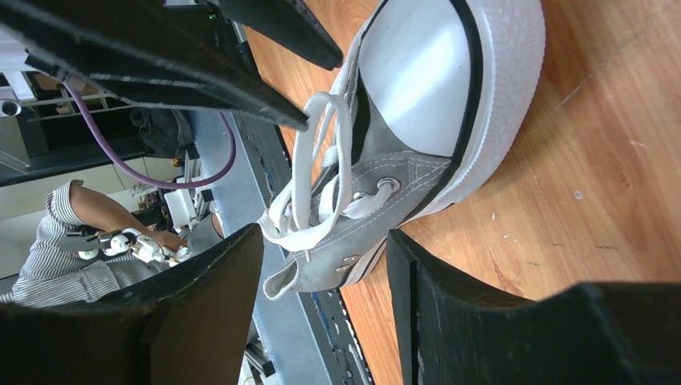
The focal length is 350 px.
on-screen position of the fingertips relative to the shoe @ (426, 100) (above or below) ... below
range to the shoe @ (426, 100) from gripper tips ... 0.068 metres
